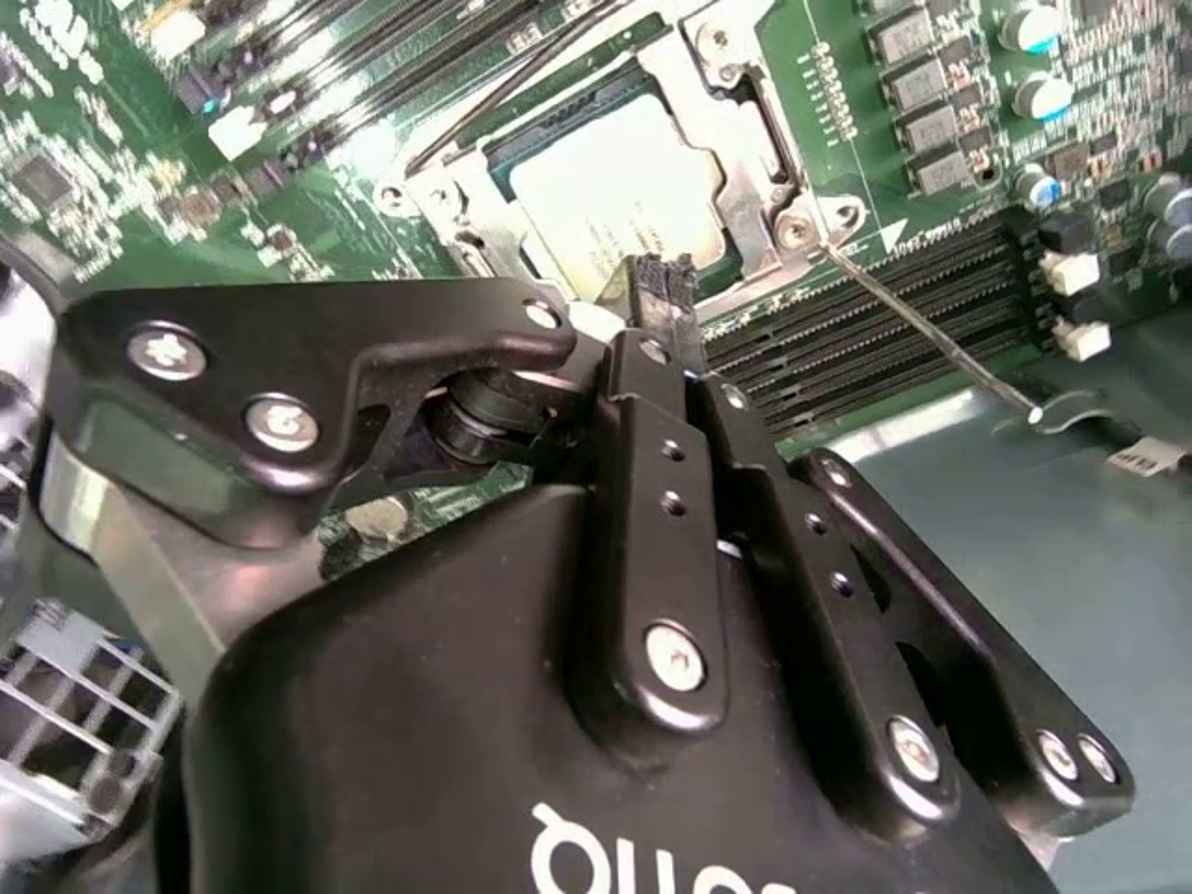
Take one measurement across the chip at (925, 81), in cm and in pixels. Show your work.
Physical size ≈ 1.1 cm
Opposite edges: (893, 96), (944, 74)
Apparent size = √((944 - 893)² + (96 - 74)²) = 56 px
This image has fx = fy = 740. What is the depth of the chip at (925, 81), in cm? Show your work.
Depth = focal length · physical size / apparent size = 740 · 1.1 / 56 = 14.5 cm
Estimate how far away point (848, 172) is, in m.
0.171
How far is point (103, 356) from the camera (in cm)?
6.8
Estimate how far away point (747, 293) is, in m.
0.188
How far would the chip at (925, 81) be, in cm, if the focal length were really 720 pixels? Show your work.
Depth = focal length · physical size / apparent size = 720 · 1.1 / 56 = 14.1 cm
